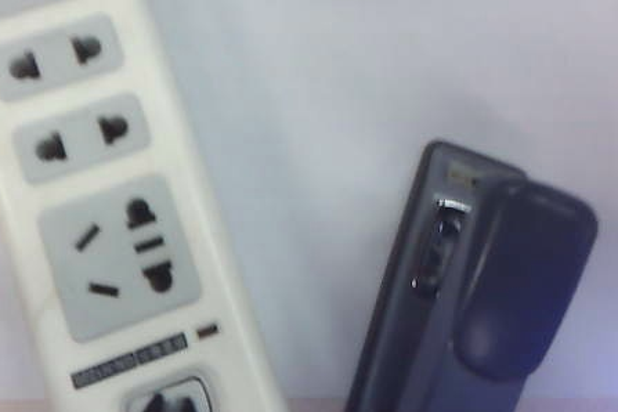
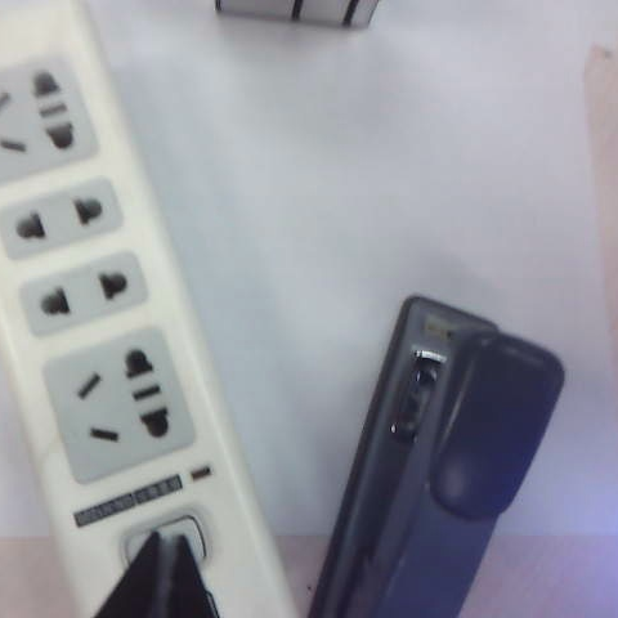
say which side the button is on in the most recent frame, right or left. Left
